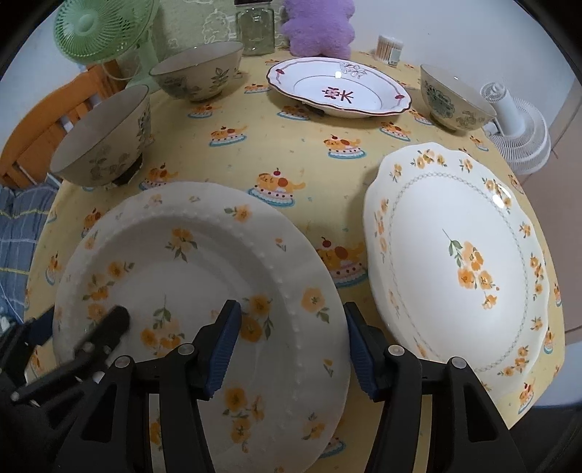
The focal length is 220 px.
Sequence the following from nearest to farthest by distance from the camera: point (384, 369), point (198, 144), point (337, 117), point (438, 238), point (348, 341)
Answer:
point (384, 369) → point (348, 341) → point (438, 238) → point (198, 144) → point (337, 117)

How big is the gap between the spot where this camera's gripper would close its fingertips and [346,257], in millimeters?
52

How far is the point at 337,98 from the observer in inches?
8.96

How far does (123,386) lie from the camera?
0.049 m

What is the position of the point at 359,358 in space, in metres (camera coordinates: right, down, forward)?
(0.029, 0.046, 0.082)

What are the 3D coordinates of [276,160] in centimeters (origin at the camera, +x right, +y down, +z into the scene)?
(-1.1, -7.7, 18.5)

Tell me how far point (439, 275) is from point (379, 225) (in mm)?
66

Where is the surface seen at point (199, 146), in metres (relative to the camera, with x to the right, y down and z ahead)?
(-0.091, -0.104, 0.196)

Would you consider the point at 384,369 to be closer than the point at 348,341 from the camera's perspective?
Yes

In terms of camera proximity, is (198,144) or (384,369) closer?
(384,369)

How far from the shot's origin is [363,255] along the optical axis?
5.87 inches

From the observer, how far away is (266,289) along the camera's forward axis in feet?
0.377

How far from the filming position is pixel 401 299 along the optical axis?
0.398 ft

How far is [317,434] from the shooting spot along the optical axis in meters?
0.077

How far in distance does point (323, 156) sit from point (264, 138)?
0.061 m

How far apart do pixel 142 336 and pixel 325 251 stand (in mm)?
138

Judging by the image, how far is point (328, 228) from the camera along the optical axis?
0.157 meters

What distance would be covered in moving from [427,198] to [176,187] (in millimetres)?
191

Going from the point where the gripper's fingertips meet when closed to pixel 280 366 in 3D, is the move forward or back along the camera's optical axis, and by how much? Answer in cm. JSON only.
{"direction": "back", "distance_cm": 3.0}

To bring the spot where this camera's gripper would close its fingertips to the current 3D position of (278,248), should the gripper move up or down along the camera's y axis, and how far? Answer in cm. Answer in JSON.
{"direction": "up", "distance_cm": 3.7}

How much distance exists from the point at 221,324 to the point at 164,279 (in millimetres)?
67

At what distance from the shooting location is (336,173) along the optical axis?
180 millimetres

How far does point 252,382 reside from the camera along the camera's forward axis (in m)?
0.107

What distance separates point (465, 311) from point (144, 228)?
0.235 m

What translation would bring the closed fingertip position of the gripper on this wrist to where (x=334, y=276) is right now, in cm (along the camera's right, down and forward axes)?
(2.8, -1.9, 1.4)

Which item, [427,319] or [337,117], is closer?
[427,319]

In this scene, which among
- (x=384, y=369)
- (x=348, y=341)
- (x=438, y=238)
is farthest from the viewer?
(x=438, y=238)
